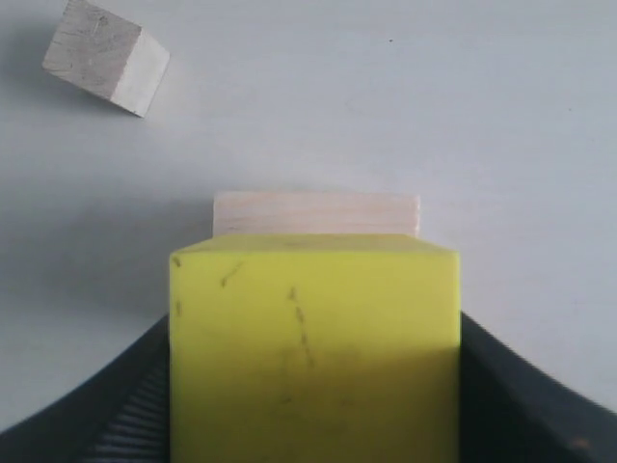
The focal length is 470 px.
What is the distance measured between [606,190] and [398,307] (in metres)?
0.220

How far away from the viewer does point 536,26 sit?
0.843 feet

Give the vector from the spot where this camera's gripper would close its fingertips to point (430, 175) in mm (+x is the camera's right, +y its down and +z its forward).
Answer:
(66, -54, 140)

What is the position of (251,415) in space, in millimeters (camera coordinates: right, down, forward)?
(-8, 30, 72)

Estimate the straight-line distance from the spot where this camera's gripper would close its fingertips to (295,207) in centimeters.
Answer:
7.5

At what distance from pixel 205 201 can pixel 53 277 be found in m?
0.097

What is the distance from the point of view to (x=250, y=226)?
18.6 centimetres

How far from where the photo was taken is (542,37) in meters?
0.257

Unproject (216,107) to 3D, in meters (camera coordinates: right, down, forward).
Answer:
(-0.051, -0.059, 0.266)

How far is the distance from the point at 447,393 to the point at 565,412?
0.026 m

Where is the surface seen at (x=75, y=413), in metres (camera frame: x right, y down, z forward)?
(-0.034, 0.030, 0.071)

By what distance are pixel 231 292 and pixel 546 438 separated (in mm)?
55

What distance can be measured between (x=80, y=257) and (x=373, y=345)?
22.9cm

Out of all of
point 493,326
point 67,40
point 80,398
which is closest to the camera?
point 80,398

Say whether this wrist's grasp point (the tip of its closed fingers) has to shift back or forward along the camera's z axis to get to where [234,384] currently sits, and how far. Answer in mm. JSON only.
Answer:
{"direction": "back", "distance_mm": 30}

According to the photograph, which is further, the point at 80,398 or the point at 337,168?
the point at 337,168

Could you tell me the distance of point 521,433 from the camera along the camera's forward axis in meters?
0.071

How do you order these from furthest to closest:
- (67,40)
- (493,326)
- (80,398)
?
(493,326) > (67,40) > (80,398)

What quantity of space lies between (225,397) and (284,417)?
0.023 meters

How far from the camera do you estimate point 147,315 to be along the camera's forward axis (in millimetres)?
269

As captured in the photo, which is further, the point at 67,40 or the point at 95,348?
the point at 95,348

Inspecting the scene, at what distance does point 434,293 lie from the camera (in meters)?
0.090

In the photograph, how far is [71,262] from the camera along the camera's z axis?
0.271 m

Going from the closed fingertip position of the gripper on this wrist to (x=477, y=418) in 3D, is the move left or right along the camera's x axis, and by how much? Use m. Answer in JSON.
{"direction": "right", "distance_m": 0.029}

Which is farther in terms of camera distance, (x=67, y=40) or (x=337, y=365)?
(x=67, y=40)

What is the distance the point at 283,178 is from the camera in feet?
0.868

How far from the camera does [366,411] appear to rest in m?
0.074
